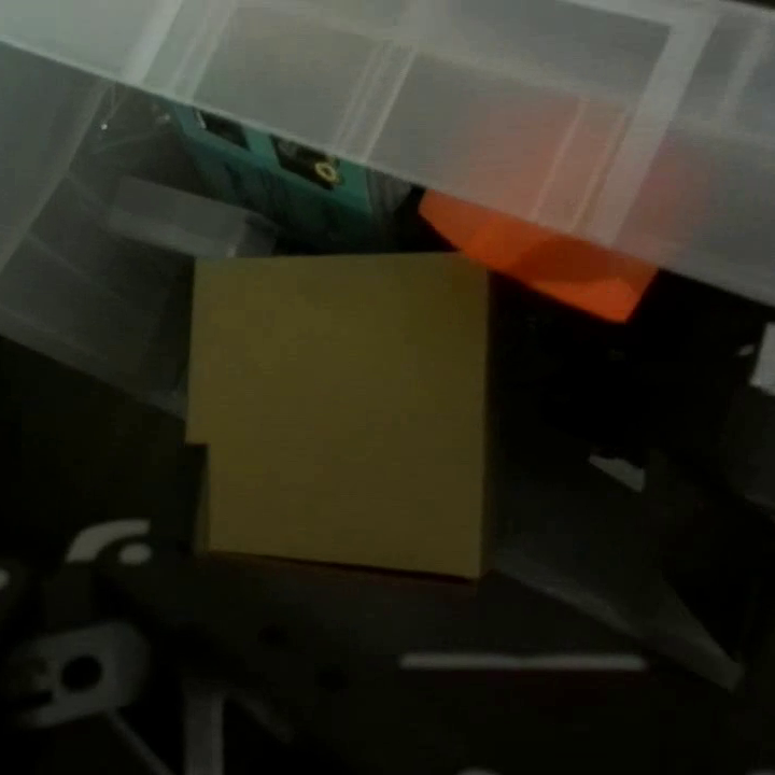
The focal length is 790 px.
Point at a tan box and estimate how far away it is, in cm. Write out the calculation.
Location: (344, 420)
Edges: (332, 562), (343, 257)
Apparent size = √((343 - 332)² + (562 - 257)²) = 305 px
Physical size ≈ 9.6 cm
Distance = focal length × physical size / apparent size = 790 × 9.6 / 305 = 24.9 cm
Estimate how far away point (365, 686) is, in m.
0.083
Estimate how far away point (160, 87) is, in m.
0.168
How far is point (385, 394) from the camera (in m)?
0.243
